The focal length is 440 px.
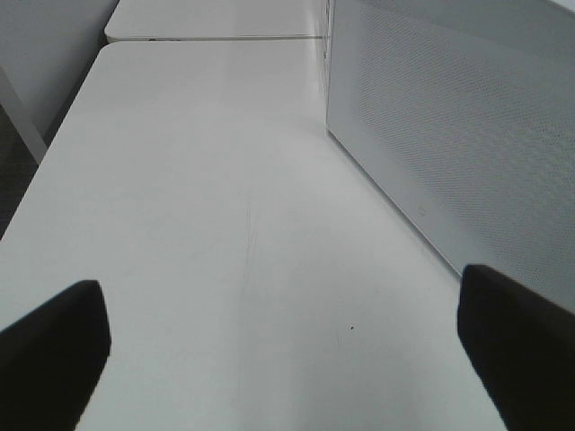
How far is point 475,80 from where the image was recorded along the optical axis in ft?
1.021

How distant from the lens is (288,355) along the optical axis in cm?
37.0

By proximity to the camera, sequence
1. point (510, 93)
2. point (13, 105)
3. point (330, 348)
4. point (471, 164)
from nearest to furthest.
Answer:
point (510, 93)
point (471, 164)
point (330, 348)
point (13, 105)

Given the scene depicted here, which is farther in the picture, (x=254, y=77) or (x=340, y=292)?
(x=254, y=77)

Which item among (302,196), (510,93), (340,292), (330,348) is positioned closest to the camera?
(510,93)

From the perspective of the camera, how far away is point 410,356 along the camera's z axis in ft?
1.204

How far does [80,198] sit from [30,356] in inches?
17.42

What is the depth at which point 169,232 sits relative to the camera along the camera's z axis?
458 mm

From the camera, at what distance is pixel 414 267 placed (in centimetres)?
42.3

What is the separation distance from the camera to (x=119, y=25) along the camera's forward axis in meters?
0.742

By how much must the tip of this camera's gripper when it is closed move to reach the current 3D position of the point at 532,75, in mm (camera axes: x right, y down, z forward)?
(149, -104, 150)

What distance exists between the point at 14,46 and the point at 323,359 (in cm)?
50.6

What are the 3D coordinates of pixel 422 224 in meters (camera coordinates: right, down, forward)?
(0.136, 0.028, 0.440)

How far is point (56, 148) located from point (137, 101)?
0.121m

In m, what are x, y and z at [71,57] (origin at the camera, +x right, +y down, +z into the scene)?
(-0.318, -0.205, 0.664)

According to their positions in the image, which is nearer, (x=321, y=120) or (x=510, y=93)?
(x=510, y=93)

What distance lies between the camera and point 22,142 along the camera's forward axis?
66.3 centimetres

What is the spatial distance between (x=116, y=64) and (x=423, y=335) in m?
0.567

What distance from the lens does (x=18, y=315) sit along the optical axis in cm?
39.9

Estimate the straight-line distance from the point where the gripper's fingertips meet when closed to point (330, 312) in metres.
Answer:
0.286

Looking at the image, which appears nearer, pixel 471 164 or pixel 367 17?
pixel 471 164

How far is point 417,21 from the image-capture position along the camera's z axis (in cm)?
34.2

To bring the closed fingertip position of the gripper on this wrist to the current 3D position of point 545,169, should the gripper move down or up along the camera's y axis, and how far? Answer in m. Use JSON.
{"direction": "up", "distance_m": 0.049}

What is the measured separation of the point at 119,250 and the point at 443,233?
12.39 inches

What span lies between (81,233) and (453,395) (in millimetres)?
376

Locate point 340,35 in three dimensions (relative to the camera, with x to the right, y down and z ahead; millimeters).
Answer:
(55, -160, 445)

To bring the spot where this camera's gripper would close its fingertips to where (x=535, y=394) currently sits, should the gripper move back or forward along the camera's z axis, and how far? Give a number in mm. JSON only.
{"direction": "back", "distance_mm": 30}
